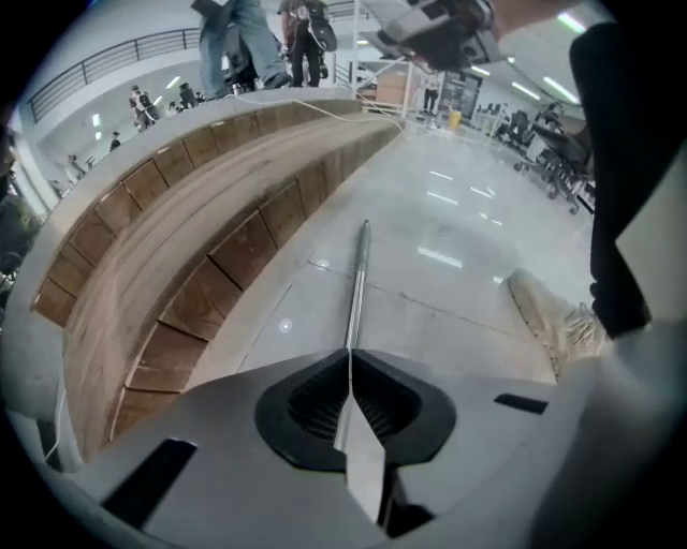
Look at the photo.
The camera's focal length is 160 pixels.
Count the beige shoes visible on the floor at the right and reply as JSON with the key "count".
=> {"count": 1}
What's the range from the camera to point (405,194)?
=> From the lens, point (405,194) is about 36.2 cm away.
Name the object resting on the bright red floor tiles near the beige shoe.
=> The floor is pale grey, not red.
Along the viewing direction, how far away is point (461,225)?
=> The range from the camera to point (461,225) is 30.4 cm.
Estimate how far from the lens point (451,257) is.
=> Looking through the camera, point (451,257) is about 25.4 cm away.
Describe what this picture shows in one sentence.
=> A fisheye view from a gripper shows a glossy pale floor beside a curved step with wooden panels, with people standing around and office chairs in the background of a bright indoor space.
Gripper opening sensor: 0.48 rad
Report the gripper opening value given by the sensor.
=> 0.48 rad
